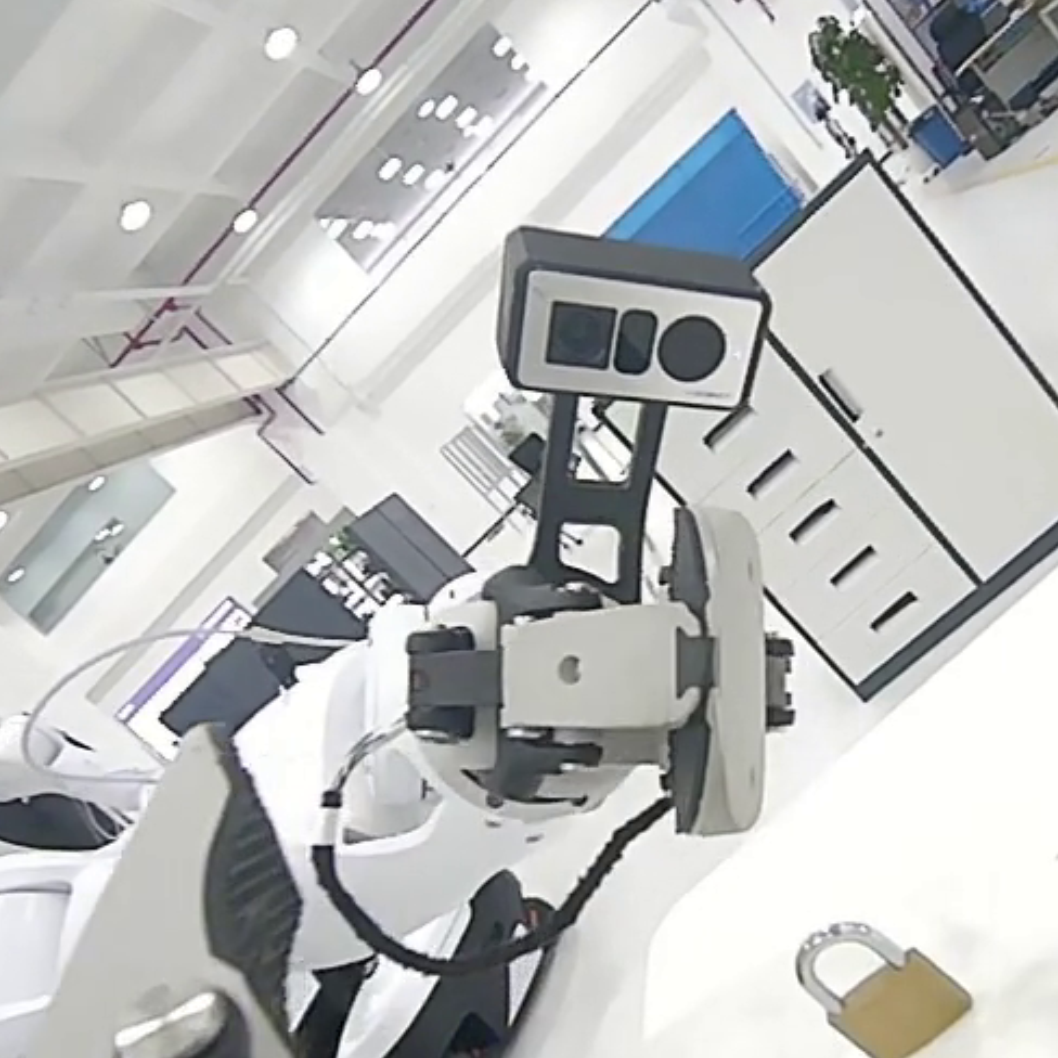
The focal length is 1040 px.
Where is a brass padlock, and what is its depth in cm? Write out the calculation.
Position in the image: (911, 1002)
Edges: (839, 1028), (908, 951)
Apparent size = sqrt((908 - 839)**2 + (1028 - 951)**2) = 103 px
Physical size ~ 3.9 cm
Depth = focal length * physical size / apparent size = 1040 * 3.9 / 103 = 39.4 cm
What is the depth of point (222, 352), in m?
5.936
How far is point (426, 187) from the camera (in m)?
5.993
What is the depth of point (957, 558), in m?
2.154
